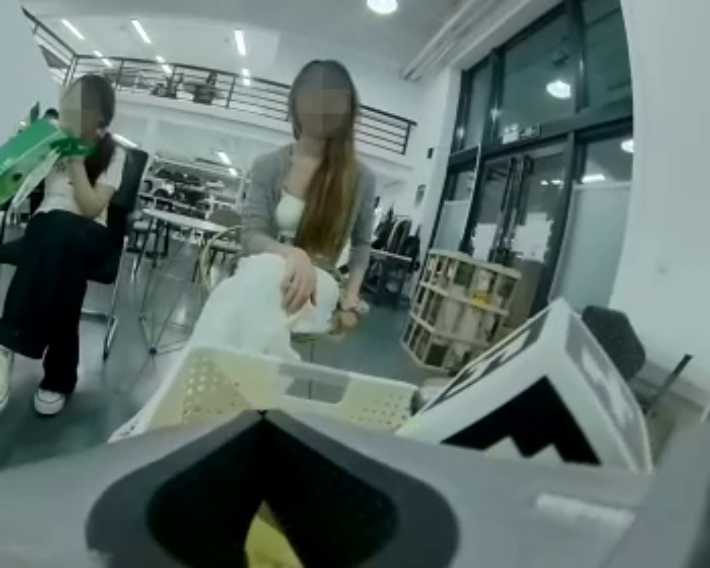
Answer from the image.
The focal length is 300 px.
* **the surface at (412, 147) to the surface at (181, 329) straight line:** 18 feet.
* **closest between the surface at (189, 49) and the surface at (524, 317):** The surface at (524, 317).
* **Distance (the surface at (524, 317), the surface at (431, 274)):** 5 feet.
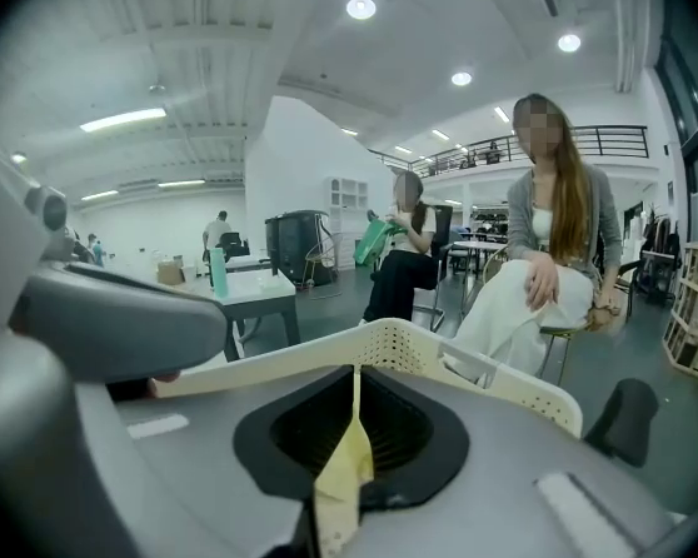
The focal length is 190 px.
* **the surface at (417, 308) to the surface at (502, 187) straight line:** 16 feet.
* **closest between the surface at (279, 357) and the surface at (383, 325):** The surface at (279, 357).
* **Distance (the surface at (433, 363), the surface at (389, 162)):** 23 feet.
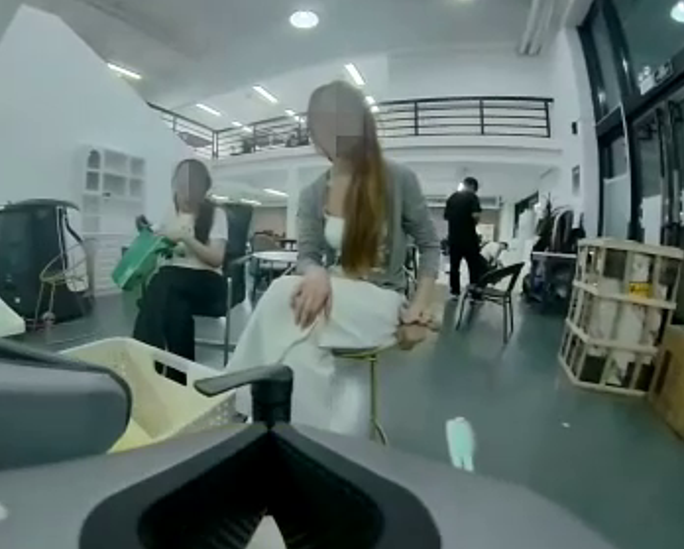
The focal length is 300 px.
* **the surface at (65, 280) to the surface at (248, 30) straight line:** 18 feet.
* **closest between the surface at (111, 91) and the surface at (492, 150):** The surface at (111, 91).
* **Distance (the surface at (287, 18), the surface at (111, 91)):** 11 feet.
